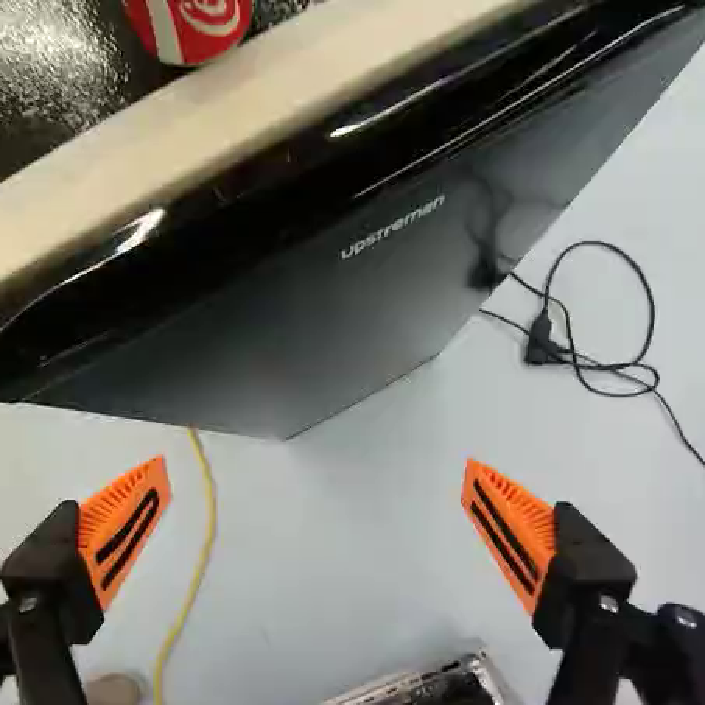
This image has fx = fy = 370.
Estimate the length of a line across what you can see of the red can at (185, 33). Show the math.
Real span ≈ 5.3 cm
Endpoints: (137, 33), (245, 33)
Span in the image = 245 − 137 = 108 px
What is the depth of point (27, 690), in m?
0.084
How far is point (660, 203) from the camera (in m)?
0.961
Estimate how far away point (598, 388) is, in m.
0.905
